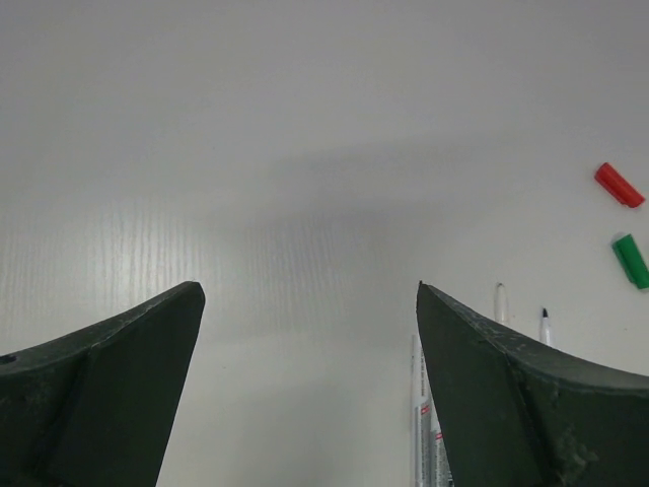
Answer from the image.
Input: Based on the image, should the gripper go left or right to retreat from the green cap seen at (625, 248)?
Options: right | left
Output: left
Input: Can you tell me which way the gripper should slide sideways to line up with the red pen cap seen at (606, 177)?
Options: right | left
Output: right
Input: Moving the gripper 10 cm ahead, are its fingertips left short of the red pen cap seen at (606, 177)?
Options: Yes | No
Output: Yes
